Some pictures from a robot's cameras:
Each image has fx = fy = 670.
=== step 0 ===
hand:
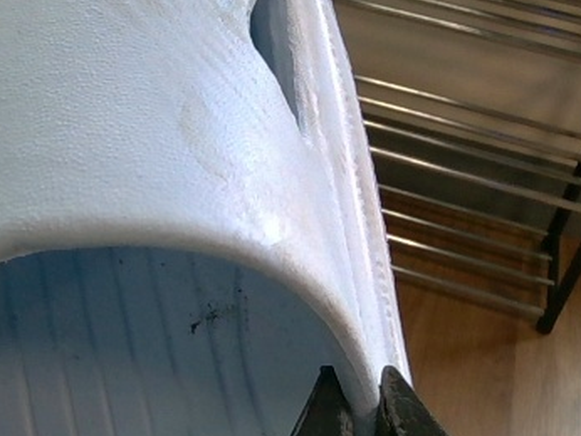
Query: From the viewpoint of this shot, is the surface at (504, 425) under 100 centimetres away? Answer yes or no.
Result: Yes
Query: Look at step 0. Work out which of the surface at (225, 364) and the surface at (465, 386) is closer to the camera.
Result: surface at (225, 364)
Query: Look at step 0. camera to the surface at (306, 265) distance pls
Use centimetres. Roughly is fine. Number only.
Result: 8
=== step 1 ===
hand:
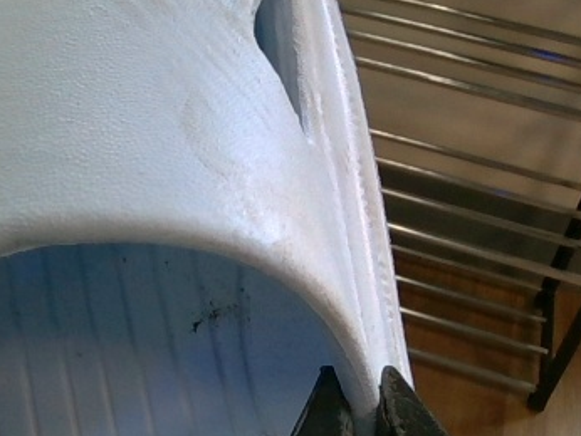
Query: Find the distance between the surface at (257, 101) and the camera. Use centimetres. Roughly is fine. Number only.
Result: 9
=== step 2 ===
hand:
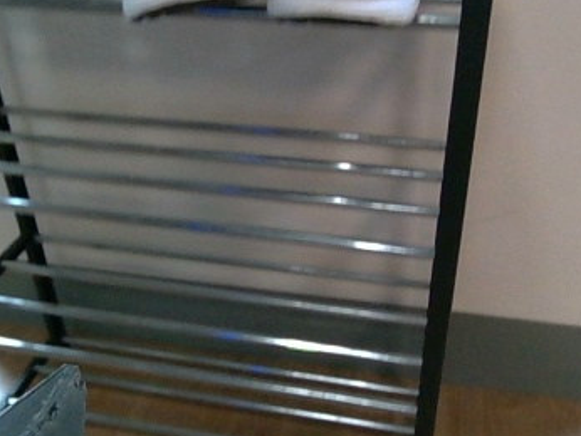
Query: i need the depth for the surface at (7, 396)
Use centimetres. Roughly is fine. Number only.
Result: 82
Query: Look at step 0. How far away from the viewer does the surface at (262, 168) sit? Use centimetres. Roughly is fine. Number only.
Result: 8
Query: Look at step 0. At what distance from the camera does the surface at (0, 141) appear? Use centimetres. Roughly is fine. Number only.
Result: 7
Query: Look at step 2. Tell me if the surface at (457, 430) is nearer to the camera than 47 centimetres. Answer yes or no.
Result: No
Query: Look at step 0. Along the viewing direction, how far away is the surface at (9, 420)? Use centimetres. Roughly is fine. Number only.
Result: 13
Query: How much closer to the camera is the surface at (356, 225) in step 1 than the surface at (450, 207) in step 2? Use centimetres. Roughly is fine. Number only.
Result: 33
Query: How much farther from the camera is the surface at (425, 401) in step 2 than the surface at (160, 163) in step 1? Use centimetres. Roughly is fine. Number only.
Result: 48
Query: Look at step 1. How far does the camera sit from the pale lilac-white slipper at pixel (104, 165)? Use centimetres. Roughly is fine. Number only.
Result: 7
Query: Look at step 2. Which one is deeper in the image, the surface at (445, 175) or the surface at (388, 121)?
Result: surface at (388, 121)
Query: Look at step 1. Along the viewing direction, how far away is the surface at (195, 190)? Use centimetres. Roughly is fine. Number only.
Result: 7
